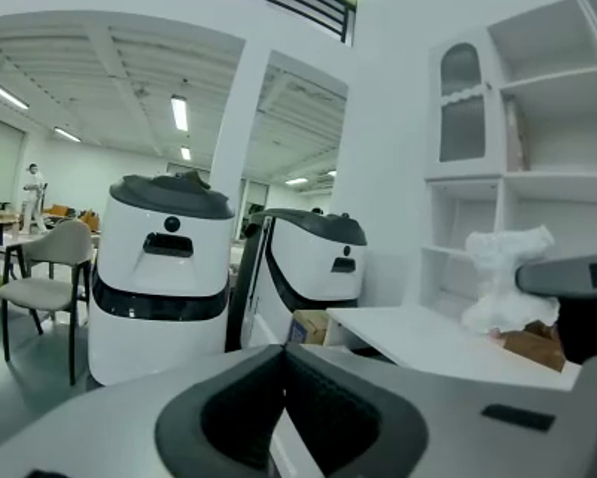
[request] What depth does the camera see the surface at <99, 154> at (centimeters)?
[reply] Approximately 380.8 centimeters
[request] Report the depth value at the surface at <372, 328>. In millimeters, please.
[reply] Approximately 567 millimeters
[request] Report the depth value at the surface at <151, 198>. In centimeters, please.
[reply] Approximately 64.7 centimeters
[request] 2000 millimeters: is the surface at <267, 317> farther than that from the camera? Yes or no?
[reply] No
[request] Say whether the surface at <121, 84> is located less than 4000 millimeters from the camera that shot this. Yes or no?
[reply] Yes
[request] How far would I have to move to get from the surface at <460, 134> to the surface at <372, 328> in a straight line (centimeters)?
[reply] Approximately 73.4 centimeters
